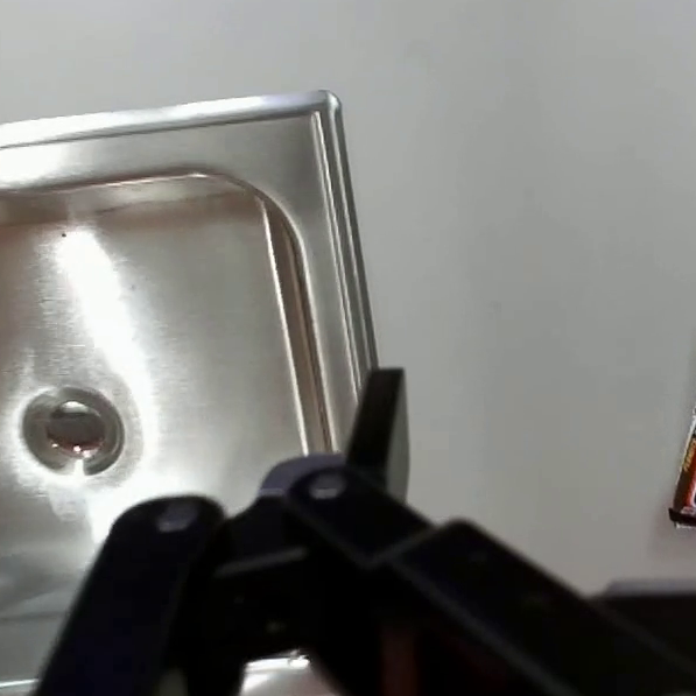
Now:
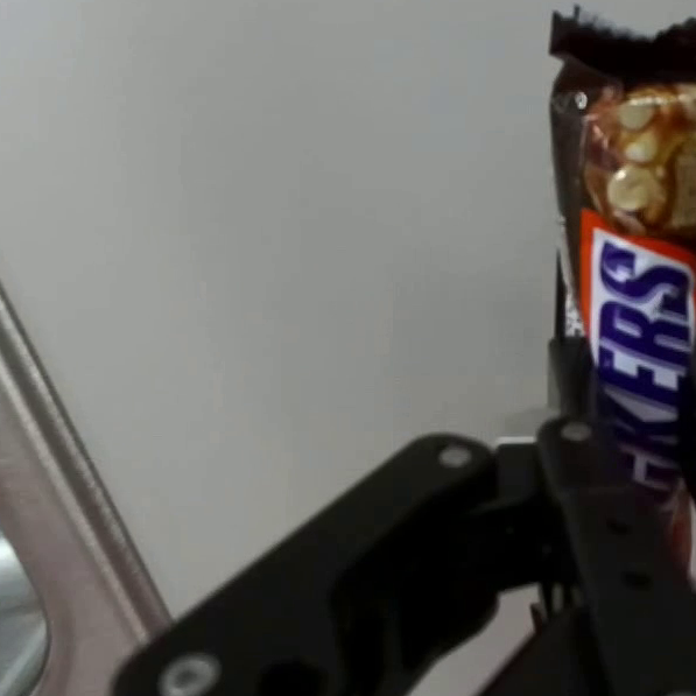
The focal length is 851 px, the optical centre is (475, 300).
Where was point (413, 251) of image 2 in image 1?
[586, 464]
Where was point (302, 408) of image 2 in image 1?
[513, 526]
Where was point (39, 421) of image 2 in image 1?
hidden
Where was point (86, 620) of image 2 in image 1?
hidden
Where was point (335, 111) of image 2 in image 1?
[567, 399]
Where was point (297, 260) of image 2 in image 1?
[531, 458]
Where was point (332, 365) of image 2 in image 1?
[533, 508]
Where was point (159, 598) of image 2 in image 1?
hidden
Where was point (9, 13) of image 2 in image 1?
[436, 334]
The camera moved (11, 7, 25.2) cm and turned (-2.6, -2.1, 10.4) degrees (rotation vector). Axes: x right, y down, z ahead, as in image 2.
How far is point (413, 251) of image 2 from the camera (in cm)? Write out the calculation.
In image 1: (586, 464)
Lens distortion: small
Corrected for the turn = (586, 464) rotated by (2.6, 2.1, -10.4) degrees = (641, 400)
Shift in x = 641 - 413 = 228 px
Pixels from centre = 641 - 475 = 166 px
Depth = (focal length · move right - pixels from centre · move ahead) / shift = (851 · 11 - 166 · 25.2) / 228 = (9361 - 4183.2) / 228 = 5177.8 / 228 = 22.7 cm
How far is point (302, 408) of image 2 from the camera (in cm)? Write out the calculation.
In image 1: (513, 526)
Lens distortion: small
Corrected for the turn = (513, 526) rotated by (2.6, 2.1, -10.4) degrees = (580, 473)
Shift in x = 580 - 302 = 278 px
Pixels from centre = 580 - 475 = 105 px
Depth = (focal length · move right - pixels from centre · move ahead) / shift = (851 · 11 - 105 · 25.2) / 278 = (9361 - 2646) / 278 = 6715 / 278 = 24.2 cm
